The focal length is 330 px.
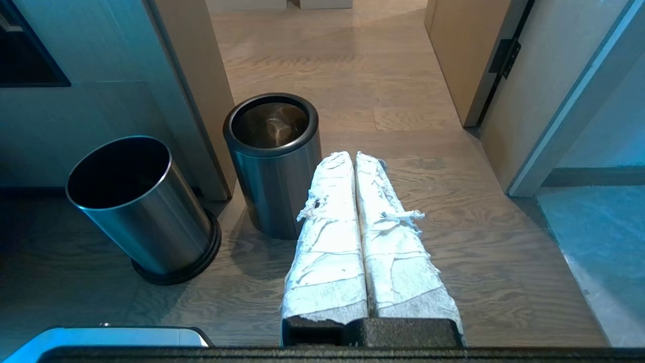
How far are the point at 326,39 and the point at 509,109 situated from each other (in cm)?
96.9

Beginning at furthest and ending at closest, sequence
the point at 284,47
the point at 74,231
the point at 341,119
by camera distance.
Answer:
the point at 284,47 > the point at 341,119 > the point at 74,231

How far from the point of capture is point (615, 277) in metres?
0.780

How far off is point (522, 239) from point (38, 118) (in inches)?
47.92

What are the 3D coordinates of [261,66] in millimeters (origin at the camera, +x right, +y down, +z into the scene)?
(-274, -524, 1437)

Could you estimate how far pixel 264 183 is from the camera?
2.342 feet

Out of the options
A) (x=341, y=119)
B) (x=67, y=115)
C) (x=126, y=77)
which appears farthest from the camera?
(x=341, y=119)

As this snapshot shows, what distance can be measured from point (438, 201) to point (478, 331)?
0.353m

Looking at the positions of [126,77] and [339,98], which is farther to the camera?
[339,98]

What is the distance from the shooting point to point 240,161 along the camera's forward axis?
2.256 feet

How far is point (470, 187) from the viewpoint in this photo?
96.5 cm

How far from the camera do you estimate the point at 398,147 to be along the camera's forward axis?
1.085 metres

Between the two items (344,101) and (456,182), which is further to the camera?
(344,101)

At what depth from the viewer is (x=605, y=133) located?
81.4 centimetres

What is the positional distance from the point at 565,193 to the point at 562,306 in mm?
357

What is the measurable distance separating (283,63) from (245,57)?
0.194 meters

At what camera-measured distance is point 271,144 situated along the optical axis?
0.790 metres

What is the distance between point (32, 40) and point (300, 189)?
57.8 cm

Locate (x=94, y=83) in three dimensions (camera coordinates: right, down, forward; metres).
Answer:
(-0.473, -0.209, 0.667)

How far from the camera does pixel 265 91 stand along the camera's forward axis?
4.318 ft

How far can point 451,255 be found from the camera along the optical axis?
826 mm

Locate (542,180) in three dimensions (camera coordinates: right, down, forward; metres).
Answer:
(0.594, -0.012, 0.870)
